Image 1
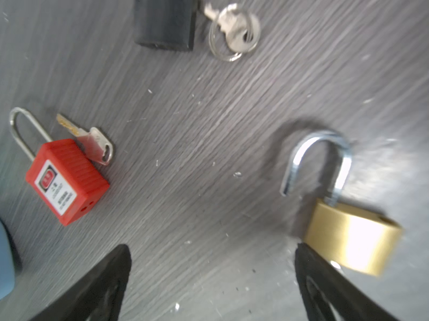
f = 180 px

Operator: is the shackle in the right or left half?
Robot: right
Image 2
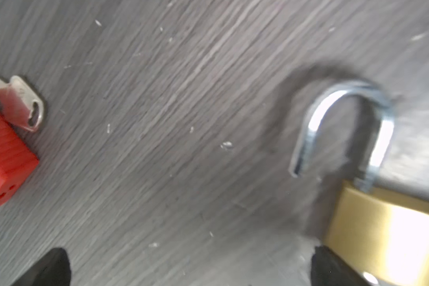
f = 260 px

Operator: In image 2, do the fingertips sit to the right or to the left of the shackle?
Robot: left
